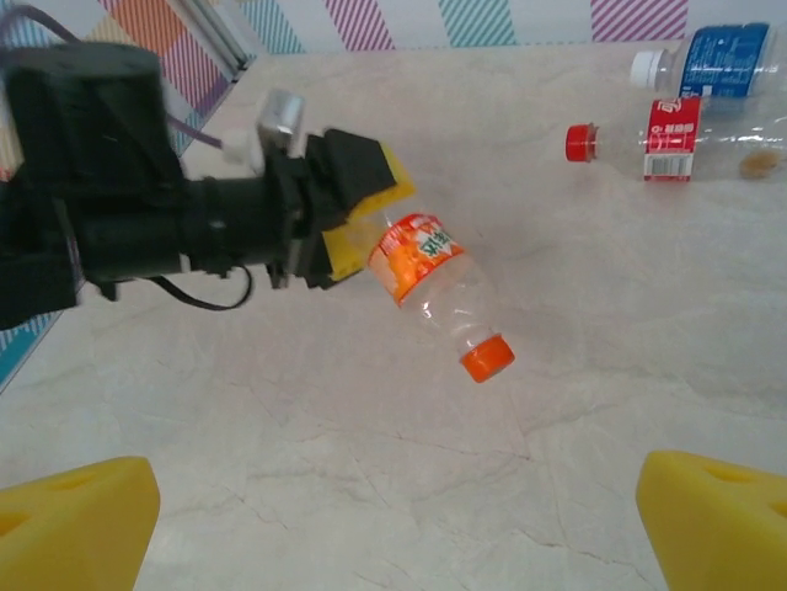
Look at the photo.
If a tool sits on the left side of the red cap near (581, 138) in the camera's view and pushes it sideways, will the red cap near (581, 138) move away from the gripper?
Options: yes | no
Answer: yes
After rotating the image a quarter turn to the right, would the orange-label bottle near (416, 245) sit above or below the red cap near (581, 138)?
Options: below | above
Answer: above
